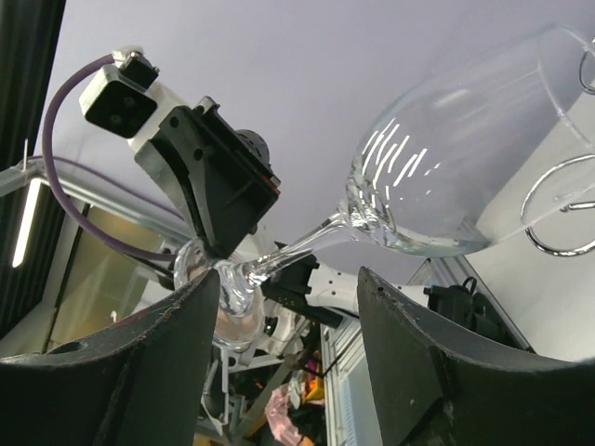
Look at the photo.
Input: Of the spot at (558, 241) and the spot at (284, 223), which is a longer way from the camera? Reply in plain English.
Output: I think the spot at (284, 223).
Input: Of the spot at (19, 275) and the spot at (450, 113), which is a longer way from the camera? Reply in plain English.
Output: I think the spot at (19, 275).
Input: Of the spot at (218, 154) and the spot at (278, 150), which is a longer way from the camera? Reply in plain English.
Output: I think the spot at (278, 150).
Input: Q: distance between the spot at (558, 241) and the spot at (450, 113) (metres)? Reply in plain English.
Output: That's roughly 0.577m.
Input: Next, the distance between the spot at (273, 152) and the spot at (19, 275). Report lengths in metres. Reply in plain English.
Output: Roughly 3.811m in a straight line.
